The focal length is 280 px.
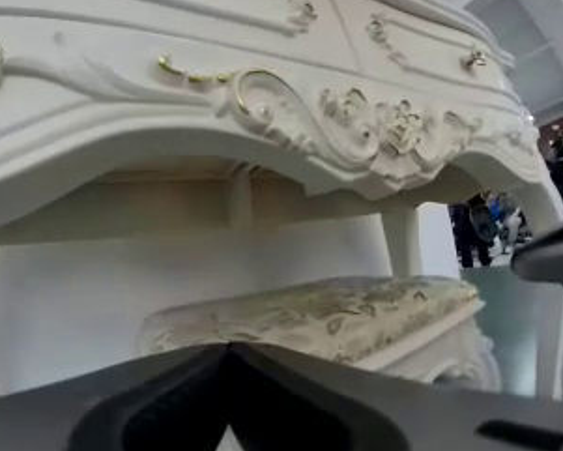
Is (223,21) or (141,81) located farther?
(223,21)

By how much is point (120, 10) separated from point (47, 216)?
0.364 meters

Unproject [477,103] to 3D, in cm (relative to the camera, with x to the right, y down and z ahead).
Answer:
(23.8, -13.6, 29.3)

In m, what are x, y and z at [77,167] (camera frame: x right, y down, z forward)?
(-0.087, -0.024, 0.099)

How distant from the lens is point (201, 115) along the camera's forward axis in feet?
0.409

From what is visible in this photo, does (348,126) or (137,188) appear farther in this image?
(137,188)

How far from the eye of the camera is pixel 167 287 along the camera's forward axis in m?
0.503

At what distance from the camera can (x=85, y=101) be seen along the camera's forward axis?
9.1 cm

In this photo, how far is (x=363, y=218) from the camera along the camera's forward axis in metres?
0.775

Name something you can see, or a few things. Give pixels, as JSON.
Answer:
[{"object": "stool", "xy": [320, 319]}]

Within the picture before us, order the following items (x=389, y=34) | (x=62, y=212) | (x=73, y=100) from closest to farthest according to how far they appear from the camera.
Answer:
(x=73, y=100) → (x=389, y=34) → (x=62, y=212)

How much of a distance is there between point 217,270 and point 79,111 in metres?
0.491

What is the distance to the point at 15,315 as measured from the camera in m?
0.351

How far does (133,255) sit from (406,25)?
54.6 cm

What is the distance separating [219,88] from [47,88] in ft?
0.264

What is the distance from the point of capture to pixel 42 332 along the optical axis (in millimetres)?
374

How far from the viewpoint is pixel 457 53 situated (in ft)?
0.988

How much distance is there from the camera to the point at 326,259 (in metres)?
0.698
